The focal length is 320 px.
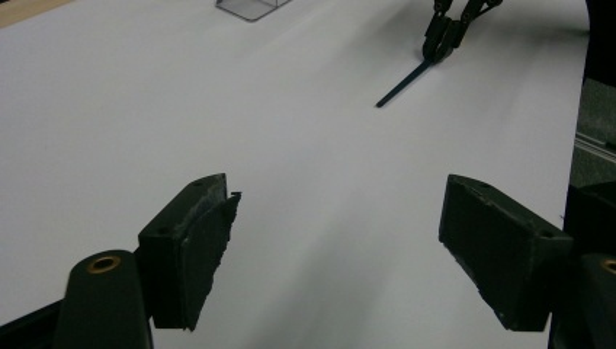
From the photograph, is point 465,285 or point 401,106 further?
point 401,106

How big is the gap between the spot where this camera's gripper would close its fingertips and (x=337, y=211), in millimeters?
100

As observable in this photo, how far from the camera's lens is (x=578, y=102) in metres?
0.303

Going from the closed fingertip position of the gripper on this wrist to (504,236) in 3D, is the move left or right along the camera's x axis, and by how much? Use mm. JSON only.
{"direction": "right", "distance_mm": 37}

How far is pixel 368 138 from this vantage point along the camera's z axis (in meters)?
0.253

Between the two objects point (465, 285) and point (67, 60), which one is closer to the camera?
point (465, 285)

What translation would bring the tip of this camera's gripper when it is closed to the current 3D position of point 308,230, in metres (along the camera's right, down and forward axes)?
(-0.009, 0.028, 0.088)

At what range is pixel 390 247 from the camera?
199 mm

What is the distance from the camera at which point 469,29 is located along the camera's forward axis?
0.365 metres

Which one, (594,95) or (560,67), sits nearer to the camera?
(560,67)

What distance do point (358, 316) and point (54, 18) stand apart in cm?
39.8

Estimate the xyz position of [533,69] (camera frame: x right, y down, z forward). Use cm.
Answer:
(23.8, -11.1, 33.0)

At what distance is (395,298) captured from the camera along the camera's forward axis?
0.180m

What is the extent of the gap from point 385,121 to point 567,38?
0.947 ft

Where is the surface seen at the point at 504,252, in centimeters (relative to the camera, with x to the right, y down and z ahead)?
(4.6, 1.8, 7.4)

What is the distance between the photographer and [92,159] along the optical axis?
0.222m

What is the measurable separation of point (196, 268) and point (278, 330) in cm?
11.0

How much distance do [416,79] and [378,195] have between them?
5.70 inches

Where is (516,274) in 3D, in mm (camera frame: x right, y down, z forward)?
(47, 22, 71)

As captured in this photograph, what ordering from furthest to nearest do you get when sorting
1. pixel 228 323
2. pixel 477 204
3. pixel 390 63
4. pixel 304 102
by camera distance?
pixel 390 63 > pixel 304 102 > pixel 228 323 > pixel 477 204

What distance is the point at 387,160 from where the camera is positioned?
9.48 inches

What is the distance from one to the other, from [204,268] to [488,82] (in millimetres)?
330

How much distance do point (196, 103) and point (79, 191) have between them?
0.106 m

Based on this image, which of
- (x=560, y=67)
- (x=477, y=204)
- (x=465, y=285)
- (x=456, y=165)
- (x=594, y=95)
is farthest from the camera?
(x=594, y=95)

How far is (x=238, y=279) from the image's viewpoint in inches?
7.09

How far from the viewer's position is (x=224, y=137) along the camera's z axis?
242 millimetres

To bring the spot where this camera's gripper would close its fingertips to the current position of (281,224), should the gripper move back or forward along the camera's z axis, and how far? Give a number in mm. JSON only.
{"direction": "forward", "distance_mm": 89}
